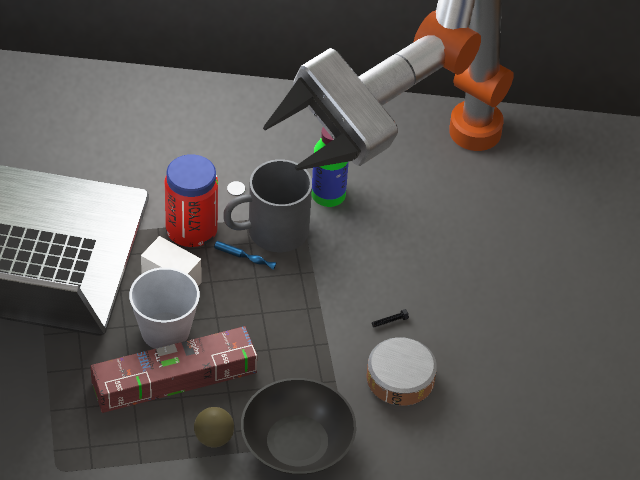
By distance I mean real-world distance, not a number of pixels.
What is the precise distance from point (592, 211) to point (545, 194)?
67 mm

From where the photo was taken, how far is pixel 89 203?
100.31 inches

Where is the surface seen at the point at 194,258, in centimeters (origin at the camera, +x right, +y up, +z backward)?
(-15.9, -2.3, -244.9)

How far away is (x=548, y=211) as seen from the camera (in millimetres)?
2592

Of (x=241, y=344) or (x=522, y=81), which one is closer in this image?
(x=241, y=344)

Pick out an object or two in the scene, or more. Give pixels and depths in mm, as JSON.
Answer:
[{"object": "cup", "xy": [164, 305], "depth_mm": 2440}, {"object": "ball", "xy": [214, 427], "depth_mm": 2291}]

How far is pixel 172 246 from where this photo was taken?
246.0 cm

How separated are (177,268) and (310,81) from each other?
36.6cm

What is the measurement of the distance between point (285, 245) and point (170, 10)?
0.461 metres

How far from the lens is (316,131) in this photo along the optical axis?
8.749 feet

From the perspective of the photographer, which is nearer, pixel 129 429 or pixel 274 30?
pixel 129 429

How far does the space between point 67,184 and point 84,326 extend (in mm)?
257

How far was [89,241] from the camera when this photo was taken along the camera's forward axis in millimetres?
2505

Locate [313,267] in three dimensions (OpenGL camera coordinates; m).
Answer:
(-0.008, -0.036, -2.511)

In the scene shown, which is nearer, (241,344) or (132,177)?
(241,344)

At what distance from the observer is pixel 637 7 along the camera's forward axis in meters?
2.684

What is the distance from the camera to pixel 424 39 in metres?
2.257

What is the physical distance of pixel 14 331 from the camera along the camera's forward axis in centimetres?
242.3
